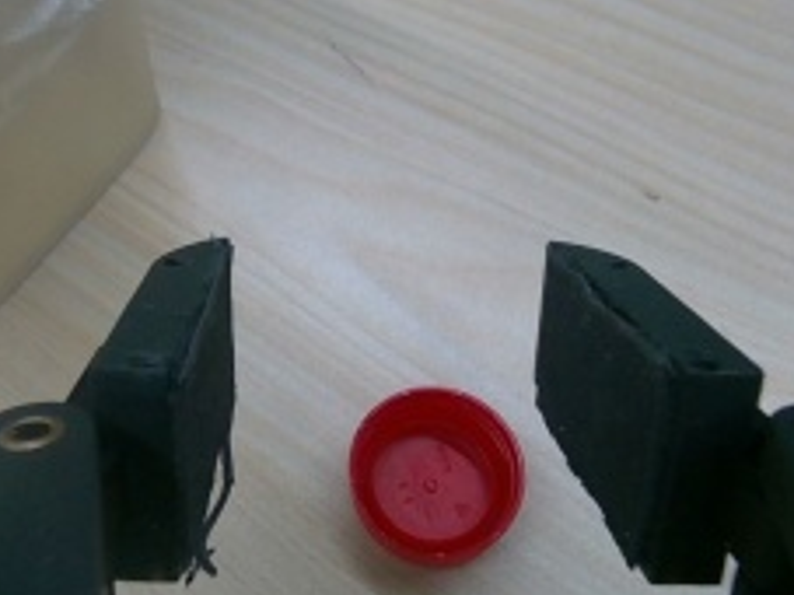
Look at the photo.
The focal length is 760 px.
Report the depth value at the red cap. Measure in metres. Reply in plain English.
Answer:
From the lens, the red cap is about 0.150 m away.
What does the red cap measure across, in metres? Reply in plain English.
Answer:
The width across the red cap works out to 0.032 m.
